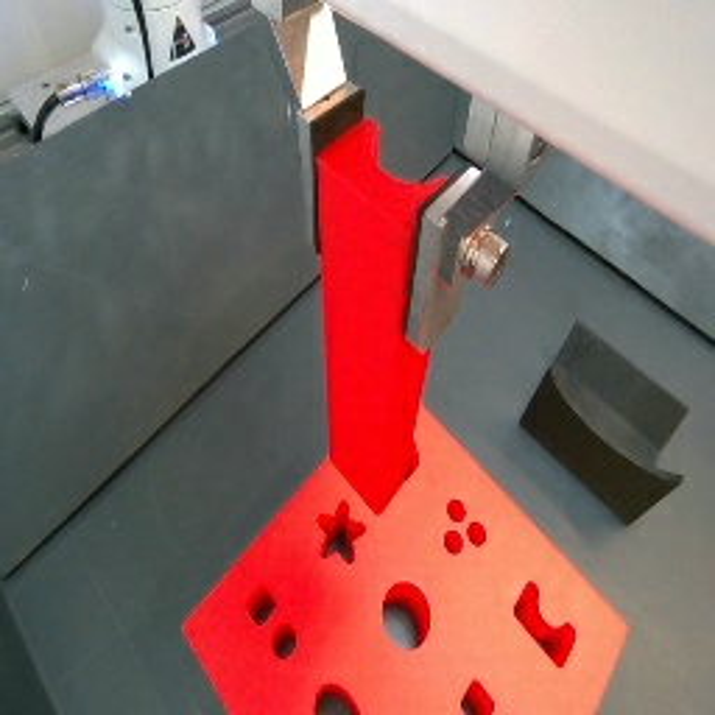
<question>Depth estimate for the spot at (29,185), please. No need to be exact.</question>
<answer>The spot at (29,185) sits 346 mm from the camera.</answer>
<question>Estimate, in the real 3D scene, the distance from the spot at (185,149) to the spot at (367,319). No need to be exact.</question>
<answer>The 3D distance between the spot at (185,149) and the spot at (367,319) comes to 337 mm.</answer>
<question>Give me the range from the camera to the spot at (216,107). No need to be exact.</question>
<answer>The distance between the lens and the spot at (216,107) is 428 mm.</answer>
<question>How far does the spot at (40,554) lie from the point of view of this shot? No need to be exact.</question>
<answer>The camera is separated from the spot at (40,554) by 364 mm.</answer>
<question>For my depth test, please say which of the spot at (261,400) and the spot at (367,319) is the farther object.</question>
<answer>Of the spot at (261,400) and the spot at (367,319), the one farther from the camera is the spot at (261,400).</answer>
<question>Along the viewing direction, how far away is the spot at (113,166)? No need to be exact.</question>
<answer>Judging by eye, the spot at (113,166) is 379 mm from the camera.</answer>
